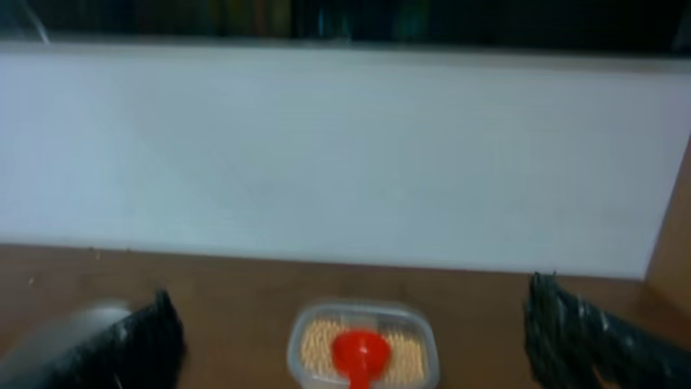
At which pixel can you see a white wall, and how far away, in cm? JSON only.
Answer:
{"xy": [346, 151], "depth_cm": 59.3}

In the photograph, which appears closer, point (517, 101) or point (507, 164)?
point (517, 101)

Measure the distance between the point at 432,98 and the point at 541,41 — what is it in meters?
0.182

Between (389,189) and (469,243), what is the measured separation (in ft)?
0.603

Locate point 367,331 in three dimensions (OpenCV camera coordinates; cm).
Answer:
(2.9, 16.0, 40.4)

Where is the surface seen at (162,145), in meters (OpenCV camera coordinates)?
(-0.311, -0.082, 0.604)

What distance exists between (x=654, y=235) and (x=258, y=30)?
0.769m

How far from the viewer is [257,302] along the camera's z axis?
1.782 ft

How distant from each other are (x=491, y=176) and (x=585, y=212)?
0.607 ft

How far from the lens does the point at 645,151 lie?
1.877 feet

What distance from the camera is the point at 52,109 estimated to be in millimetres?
592

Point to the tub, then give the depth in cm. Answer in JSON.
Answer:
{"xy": [406, 359], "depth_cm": 39.1}

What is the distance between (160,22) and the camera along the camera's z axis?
55.6 cm

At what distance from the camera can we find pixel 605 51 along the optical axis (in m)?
0.529

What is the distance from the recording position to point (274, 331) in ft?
1.602

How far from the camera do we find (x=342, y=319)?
17.15 inches

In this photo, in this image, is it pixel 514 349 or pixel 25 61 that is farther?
pixel 25 61

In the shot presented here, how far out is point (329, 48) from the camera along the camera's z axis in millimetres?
539

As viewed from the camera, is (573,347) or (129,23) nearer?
(573,347)
